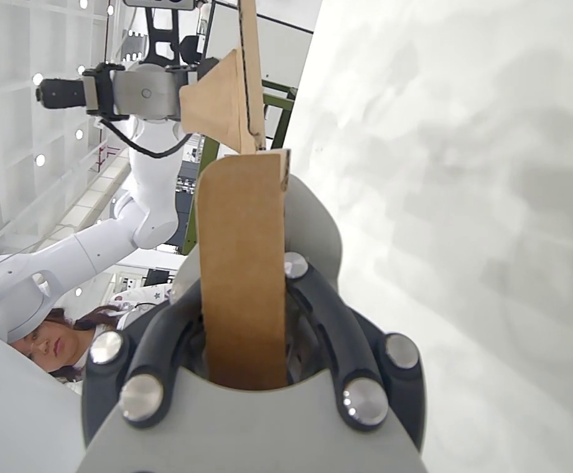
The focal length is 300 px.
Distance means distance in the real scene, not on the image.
<question>What's the spatial distance between the spot at pixel (445, 192) and the spot at pixel (197, 282)? Tell me briefly.</question>
<answer>Around 22.4 centimetres, point to point.</answer>
<question>What's the spatial distance between the spot at pixel (318, 333) and the spot at pixel (484, 41)? Tell me briefly.</question>
<answer>Around 26.0 centimetres, point to point.</answer>
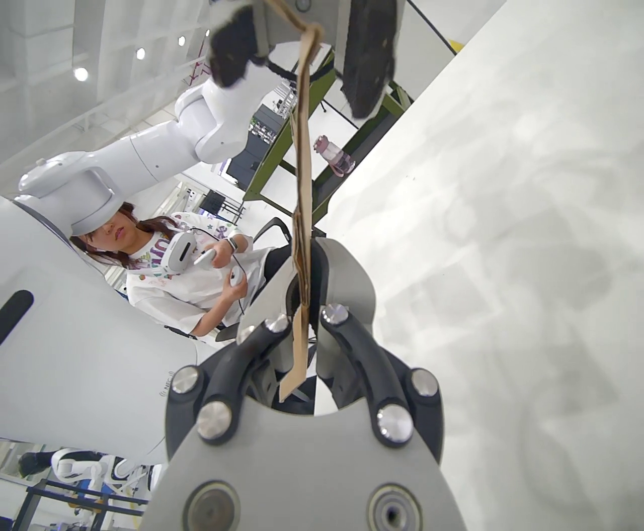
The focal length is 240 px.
<question>What's the spatial distance between the spot at pixel (157, 256) and the spot at pixel (288, 241)? Tell me briefly.</question>
<answer>Around 48.0 centimetres, point to point.</answer>
<question>What's the spatial distance between the spot at pixel (153, 16) and the spot at pixel (413, 76)? Tell me briefly.</question>
<answer>Around 536.2 centimetres, point to point.</answer>
